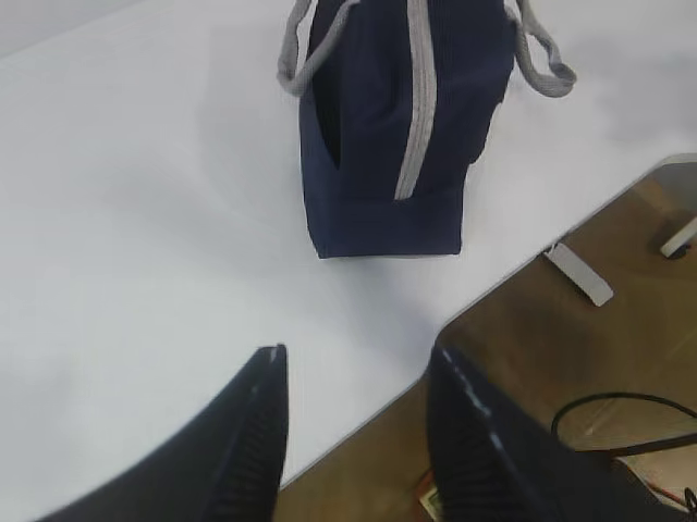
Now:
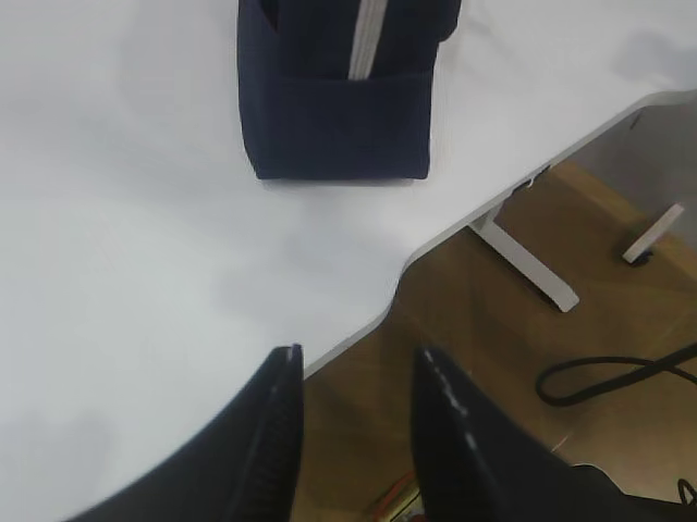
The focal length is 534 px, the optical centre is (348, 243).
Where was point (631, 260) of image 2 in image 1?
[668, 254]
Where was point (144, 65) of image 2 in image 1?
[218, 144]
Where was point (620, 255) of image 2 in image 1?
[657, 248]
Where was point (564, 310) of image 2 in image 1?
[598, 304]
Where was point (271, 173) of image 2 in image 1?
[330, 256]
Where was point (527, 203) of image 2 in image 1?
hidden
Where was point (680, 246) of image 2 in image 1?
out of view
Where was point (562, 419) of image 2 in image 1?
[592, 409]
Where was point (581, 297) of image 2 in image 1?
[615, 291]
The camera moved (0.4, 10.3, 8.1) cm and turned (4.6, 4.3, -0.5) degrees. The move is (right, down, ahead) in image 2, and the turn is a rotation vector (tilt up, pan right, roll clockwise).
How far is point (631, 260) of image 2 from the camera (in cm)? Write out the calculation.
In image 1: (668, 254)
Lens distortion: small
With the camera's turn undone = (668, 254) rotated by (-4.6, -4.3, 0.5) degrees = (617, 298)
Disparity in y = 298 - 260 = 38 px
Pixels from centre = 298 - 243 = 55 px
Depth = (focal length * move down - pixels from centre * move ahead) / disparity = (534 * 10.3 - 55 * 8.1) / 38 = (5500.2 - 445.5) / 38 = 5054.7 / 38 = 133.0 cm
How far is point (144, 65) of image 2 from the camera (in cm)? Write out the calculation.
In image 1: (218, 144)
Lens distortion: small
With the camera's turn undone = (218, 144) rotated by (-4.6, -4.3, 0.5) degrees = (177, 185)
Disparity in y = 185 - 65 = 120 px
Pixels from centre = 185 - 243 = -58 px
Depth = (focal length * move down - pixels from centre * move ahead) / disparity = (534 * 10.3 - (-58) * 8.1) / 120 = (5500.2 - (-469.8)) / 120 = 5970 / 120 = 49.8 cm
